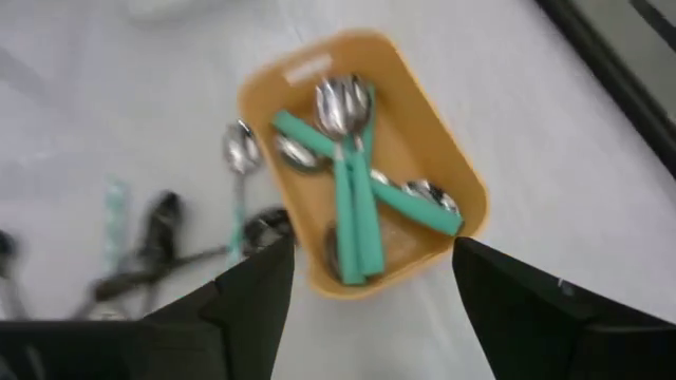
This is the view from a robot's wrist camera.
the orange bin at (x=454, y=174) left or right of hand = Right
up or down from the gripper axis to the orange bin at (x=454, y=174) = Down
